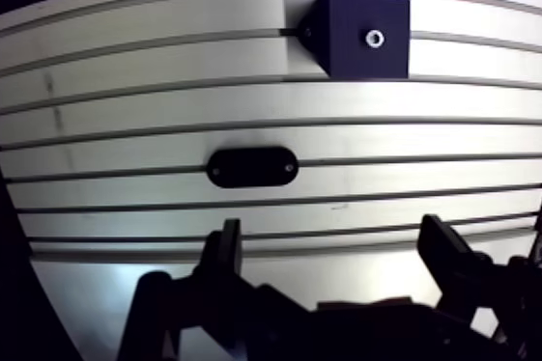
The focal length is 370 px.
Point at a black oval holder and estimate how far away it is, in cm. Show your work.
Location: (251, 167)
Endpoints: (205, 169), (298, 164)
Apparent size = √((298 − 205)² + (169 − 164)²) = 93 px
Real size ≈ 10.6 cm
Distance = focal length × real size / apparent size = 370 × 10.6 / 93 = 42.2 cm
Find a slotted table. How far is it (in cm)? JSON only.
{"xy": [420, 98], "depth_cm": 39.0}
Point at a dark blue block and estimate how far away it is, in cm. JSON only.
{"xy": [342, 52], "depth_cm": 30.2}
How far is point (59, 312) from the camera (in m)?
0.530
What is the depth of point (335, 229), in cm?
47.1
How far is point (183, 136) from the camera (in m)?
0.409
